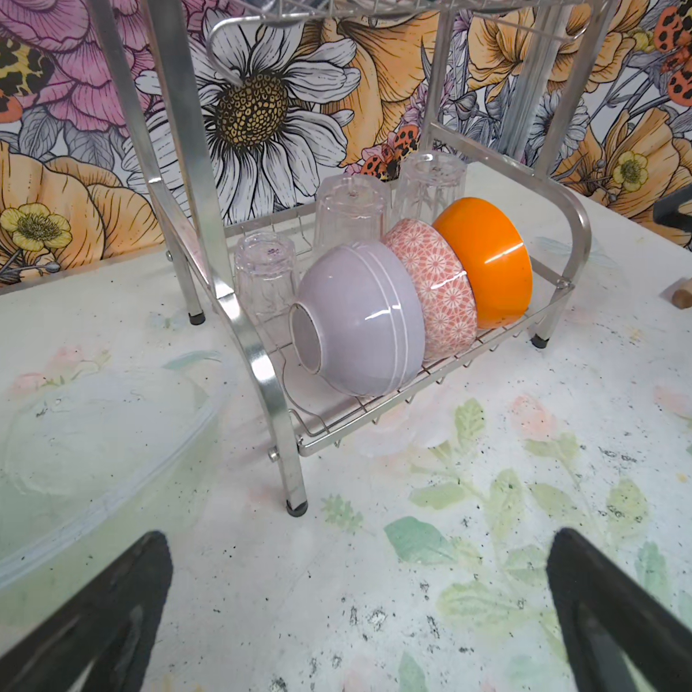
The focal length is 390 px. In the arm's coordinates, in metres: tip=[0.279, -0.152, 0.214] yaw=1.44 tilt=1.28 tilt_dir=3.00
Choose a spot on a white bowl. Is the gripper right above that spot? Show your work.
White bowl: pixel (354, 318)
Going straight down, the gripper lands at: (340, 686)
Error right in the picture ≈ 0.002 m
Error up in the picture ≈ 0.156 m
Picture right, in the arm's axes = (cos(yaw), sin(yaw)) = (cos(1.44), sin(1.44)) = (0.130, 0.991)
Picture up, in the arm's axes = (-sin(yaw), cos(yaw)) = (-0.991, 0.130)
Move = error right × picture right + error up × picture up = 0.002 × (0.130, 0.991) + 0.156 × (-0.991, 0.130) = (-0.154, 0.022) m
New position = tip + move = (0.279, -0.152) + (-0.154, 0.022) = (0.125, -0.130) m
Length of the move = √((-0.154)² + 0.022²) = 0.156 m
Lined up (within 0.02 m)? 0.156 ≥ 0.02, so no
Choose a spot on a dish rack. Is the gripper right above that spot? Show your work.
Dish rack: pixel (200, 241)
Going straight down, the gripper lands at: (340, 686)
Error right in the picture ≈ -0.082 m
Error up in the picture ≈ 0.147 m
Picture right, in the arm's axes = (cos(yaw), sin(yaw)) = (cos(1.44), sin(1.44)) = (0.130, 0.991)
Picture up, in the arm's axes = (-sin(yaw), cos(yaw)) = (-0.991, 0.130)
Move = error right × picture right + error up × picture up = -0.082 × (0.130, 0.991) + 0.147 × (-0.991, 0.130) = (-0.156, -0.062) m
New position = tip + move = (0.279, -0.152) + (-0.156, -0.062) = (0.123, -0.214) m
Length of the move = √((-0.156)² + (-0.062)²) = 0.168 m
Lined up (within 0.02 m)? 0.168 ≥ 0.02, so no
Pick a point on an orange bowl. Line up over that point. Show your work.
Orange bowl: pixel (474, 226)
Going straight down, the gripper lands at: (340, 686)
Error right in the picture ≈ 0.097 m
Error up in the picture ≈ 0.250 m
Picture right, in the arm's axes = (cos(yaw), sin(yaw)) = (cos(1.44), sin(1.44)) = (0.130, 0.991)
Picture up, in the arm's axes = (-sin(yaw), cos(yaw)) = (-0.991, 0.130)
Move = error right × picture right + error up × picture up = 0.097 × (0.130, 0.991) + 0.250 × (-0.991, 0.130) = (-0.235, 0.129) m
New position = tip + move = (0.279, -0.152) + (-0.235, 0.129) = (0.044, -0.023) m
Length of the move = √((-0.235)² + 0.129²) = 0.268 m
Lined up already (within 0.02 m)? 0.268 ≥ 0.02, so no
